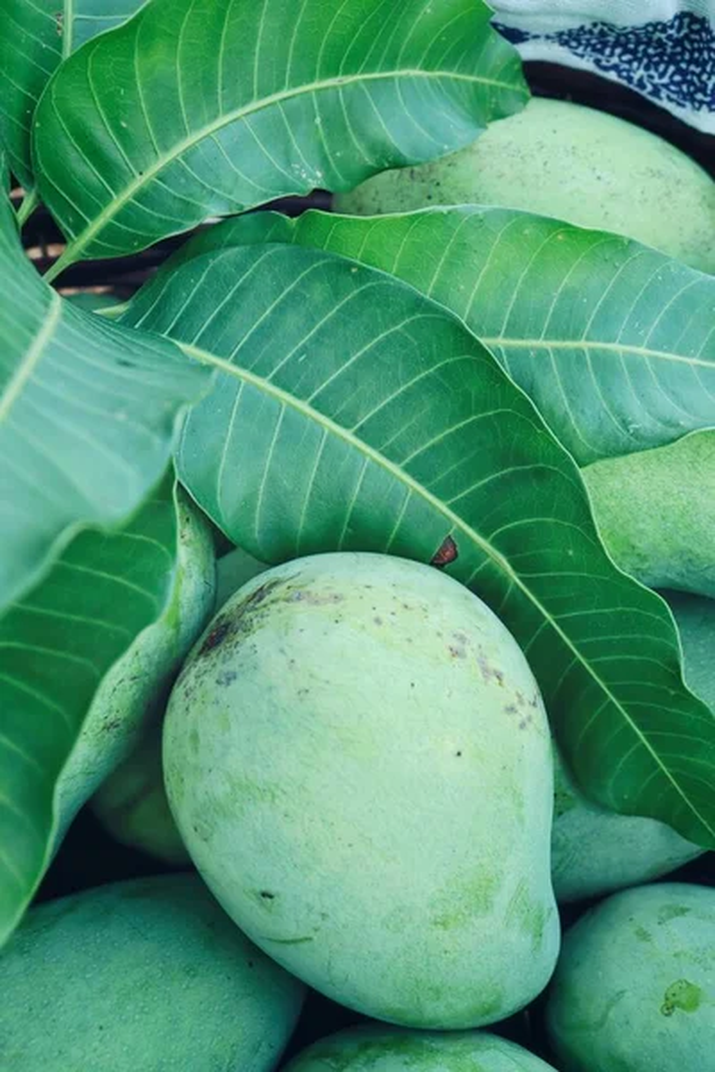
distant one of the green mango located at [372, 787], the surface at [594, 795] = surface at [594, 795]
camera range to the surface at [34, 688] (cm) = 39.6
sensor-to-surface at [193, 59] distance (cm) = 47.2
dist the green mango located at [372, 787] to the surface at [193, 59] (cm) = 19.2
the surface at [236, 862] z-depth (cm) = 42.3
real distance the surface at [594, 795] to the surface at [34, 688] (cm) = 17.4
